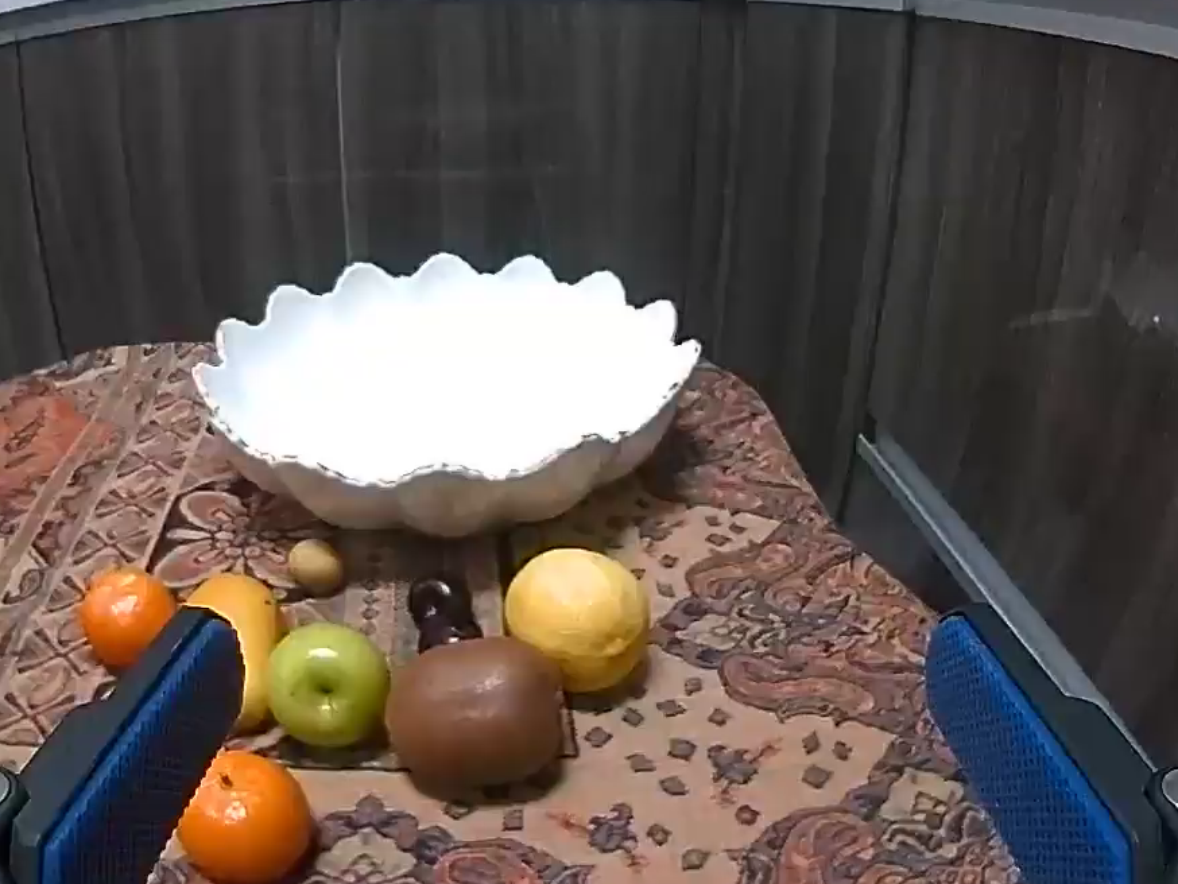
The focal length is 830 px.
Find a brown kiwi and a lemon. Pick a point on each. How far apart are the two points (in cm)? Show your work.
Brown kiwi: at (473, 716), depth ≈ 25.7 cm
Lemon: at (578, 617), depth ≈ 29.6 cm
Gap in the image plane ≈ 4.2 cm
Depth gap = 29.6 - 25.7 = 3.9 cm
Total distance = √(gap in the image plane² + depth gap²) = √(4.2² + 3.9²) = 5.7 cm
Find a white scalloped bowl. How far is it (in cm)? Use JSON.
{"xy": [444, 386], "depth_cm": 54.6}
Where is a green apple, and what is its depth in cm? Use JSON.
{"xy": [329, 685], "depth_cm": 27.3}
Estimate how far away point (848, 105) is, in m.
0.619
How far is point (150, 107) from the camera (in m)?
0.813
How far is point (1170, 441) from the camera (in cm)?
31.1
